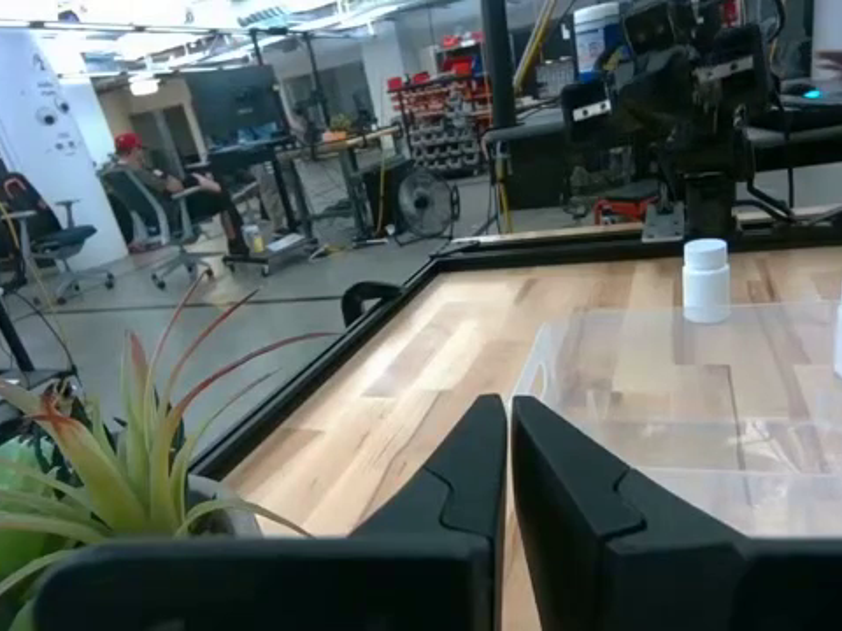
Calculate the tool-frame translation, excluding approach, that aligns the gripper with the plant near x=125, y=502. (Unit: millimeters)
You'd go 94 mm left and 37 mm down.

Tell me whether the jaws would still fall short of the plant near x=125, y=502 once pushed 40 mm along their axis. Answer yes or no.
No

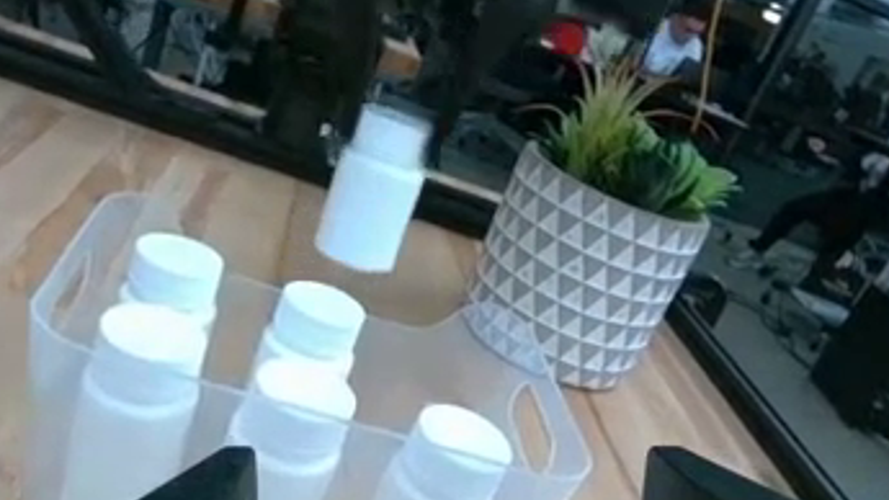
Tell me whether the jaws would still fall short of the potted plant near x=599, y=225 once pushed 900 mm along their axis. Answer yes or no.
No

